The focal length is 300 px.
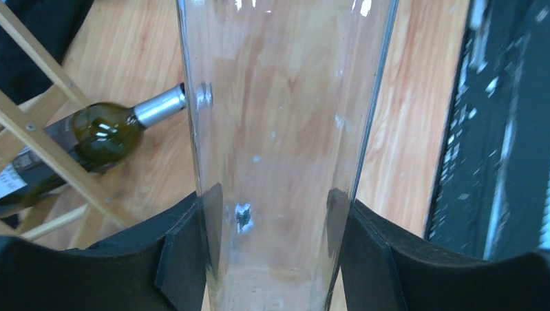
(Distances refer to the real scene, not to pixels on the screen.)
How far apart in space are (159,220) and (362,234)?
6.6 cm

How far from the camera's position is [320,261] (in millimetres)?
100

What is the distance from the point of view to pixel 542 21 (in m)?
0.364

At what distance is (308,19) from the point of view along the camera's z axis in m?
0.064

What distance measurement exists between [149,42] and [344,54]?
1.500 ft

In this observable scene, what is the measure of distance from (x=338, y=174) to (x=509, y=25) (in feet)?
1.433

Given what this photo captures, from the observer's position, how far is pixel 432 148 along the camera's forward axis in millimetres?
369

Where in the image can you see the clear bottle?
(284, 112)

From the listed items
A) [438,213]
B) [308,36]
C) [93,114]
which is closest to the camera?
[308,36]

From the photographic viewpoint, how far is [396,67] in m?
0.388

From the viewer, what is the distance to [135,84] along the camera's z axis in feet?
1.454

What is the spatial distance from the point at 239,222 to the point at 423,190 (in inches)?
13.22

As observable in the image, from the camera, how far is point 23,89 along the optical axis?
43.1 centimetres

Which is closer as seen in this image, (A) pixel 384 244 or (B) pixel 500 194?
(A) pixel 384 244

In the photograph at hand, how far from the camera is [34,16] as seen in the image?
0.443 meters

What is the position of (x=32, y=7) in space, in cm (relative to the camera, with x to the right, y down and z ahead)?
(-36.4, -22.3, 44.6)

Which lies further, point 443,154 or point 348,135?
point 443,154

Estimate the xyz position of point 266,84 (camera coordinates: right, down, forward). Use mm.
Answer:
(-2, -17, 71)
